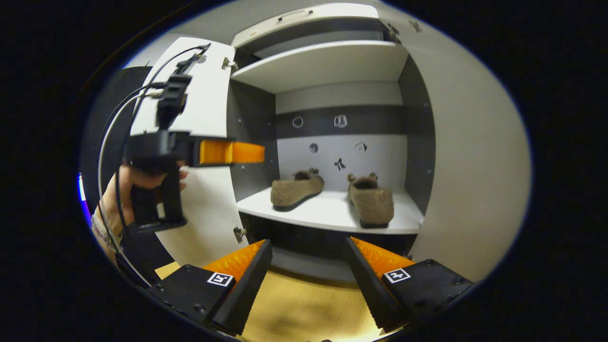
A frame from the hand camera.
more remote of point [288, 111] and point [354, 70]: Point [288, 111]
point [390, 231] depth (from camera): 23.6 cm
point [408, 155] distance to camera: 40.1 cm
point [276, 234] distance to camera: 53.1 cm
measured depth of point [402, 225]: 23.8 cm
